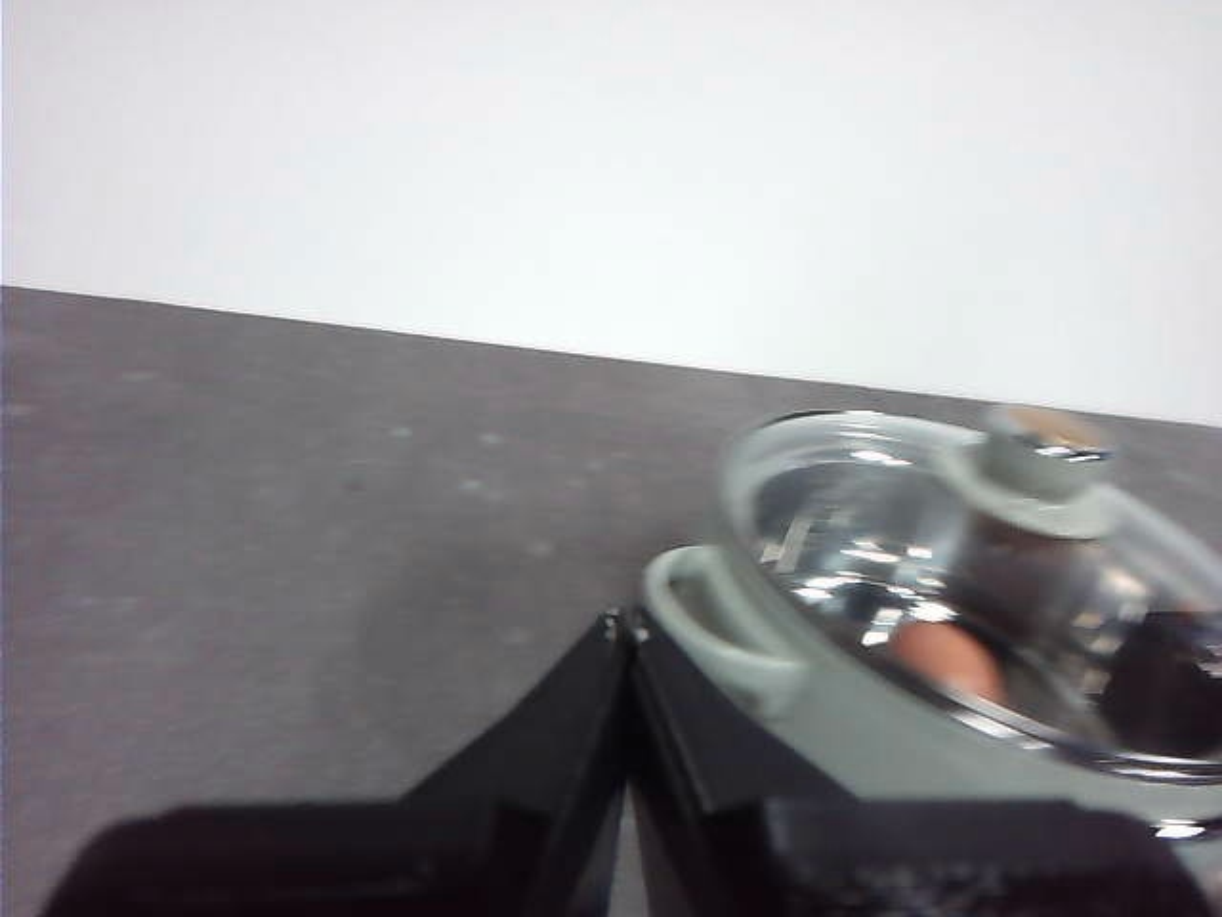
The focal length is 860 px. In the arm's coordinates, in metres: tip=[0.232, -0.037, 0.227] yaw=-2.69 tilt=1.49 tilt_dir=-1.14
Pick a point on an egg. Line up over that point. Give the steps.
Egg: at (949, 661)
Where the gripper would land: below the image
Gap right in the image ≈ 0.170 m
Gap up in the image ≈ 0.197 m
Image right, in the arm's axes = (cos(yaw), sin(yaw)) = (cos(-2.69), sin(-2.69)) = (-0.900, -0.436)
Image up, in the arm's axes = (-sin(yaw), cos(yaw)) = (0.436, -0.900)
Move = gap right × image right + gap up × image up = 0.170 × (-0.900, -0.436) + 0.197 × (0.436, -0.900) = (-0.067, -0.251) m
New position = tip + move = (0.232, -0.037) + (-0.067, -0.251) = (0.165, -0.288) m
Length of the move = √((-0.067)² + (-0.251)²) = 0.260 m
Lined up already (within 0.02 m)? 0.260 ≥ 0.02, so no
